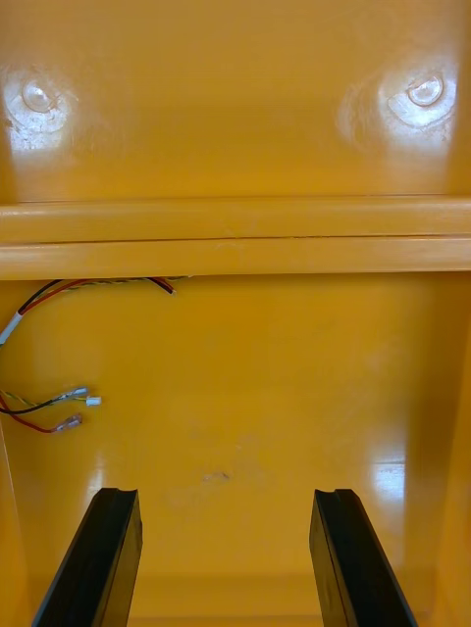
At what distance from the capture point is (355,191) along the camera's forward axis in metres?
0.219

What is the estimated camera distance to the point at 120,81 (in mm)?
204

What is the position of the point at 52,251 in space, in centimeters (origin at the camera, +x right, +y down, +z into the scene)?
(-7.3, -2.6, 16.2)

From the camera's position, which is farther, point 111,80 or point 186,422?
point 186,422

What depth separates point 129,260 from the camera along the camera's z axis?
0.163m

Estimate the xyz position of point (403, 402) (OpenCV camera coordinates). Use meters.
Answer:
(0.115, 0.058, 0.250)

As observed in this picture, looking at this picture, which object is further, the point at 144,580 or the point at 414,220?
the point at 144,580

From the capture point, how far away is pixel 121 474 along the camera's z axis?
260 mm

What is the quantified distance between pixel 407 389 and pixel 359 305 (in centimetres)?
6.6

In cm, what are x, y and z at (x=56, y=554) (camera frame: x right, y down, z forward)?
(-12.3, 17.4, 27.5)

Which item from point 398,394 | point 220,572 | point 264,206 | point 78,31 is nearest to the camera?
point 264,206

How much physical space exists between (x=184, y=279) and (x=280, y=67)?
0.413 ft

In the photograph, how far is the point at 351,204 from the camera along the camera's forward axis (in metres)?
0.160

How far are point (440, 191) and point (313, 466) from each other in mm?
189

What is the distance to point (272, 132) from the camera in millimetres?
211

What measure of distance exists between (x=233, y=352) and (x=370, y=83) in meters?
0.169

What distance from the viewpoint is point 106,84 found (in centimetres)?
20.5

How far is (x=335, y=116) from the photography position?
0.688 ft

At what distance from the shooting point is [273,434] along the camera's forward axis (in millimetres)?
254

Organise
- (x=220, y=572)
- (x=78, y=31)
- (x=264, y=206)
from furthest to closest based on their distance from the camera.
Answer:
1. (x=220, y=572)
2. (x=78, y=31)
3. (x=264, y=206)

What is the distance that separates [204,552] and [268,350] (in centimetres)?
15.8

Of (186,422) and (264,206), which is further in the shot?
(186,422)

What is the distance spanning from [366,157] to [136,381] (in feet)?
0.623
